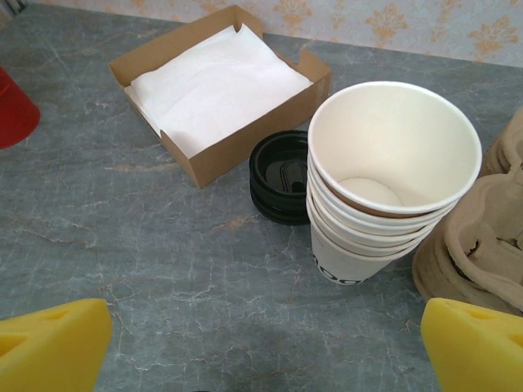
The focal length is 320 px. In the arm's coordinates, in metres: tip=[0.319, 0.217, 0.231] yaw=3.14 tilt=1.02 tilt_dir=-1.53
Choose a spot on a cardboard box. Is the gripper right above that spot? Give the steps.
Cardboard box: at (218, 158)
Going straight down, the gripper lands at: (283, 367)
Gap right in the image: about -0.063 m
Gap up in the image: about 0.201 m
Image right, in the arm's axes = (cos(yaw), sin(yaw)) = (cos(3.14), sin(3.14)) = (-1.000, 0.002)
Image up, in the arm's axes = (-sin(yaw), cos(yaw)) = (-0.002, -1.000)
Move = gap right * image right + gap up * image up = -0.063 * (-1.000, 0.002) + 0.201 * (-0.002, -1.000) = (0.063, -0.201) m
Goal = tip + move = (0.319, 0.217) + (0.063, -0.201) = (0.382, 0.016) m
Length of the move = sqrt(0.063^2 + (-0.201)^2) = 0.211 m
Lined up (within 0.02 m)? 0.211 >= 0.02, so no
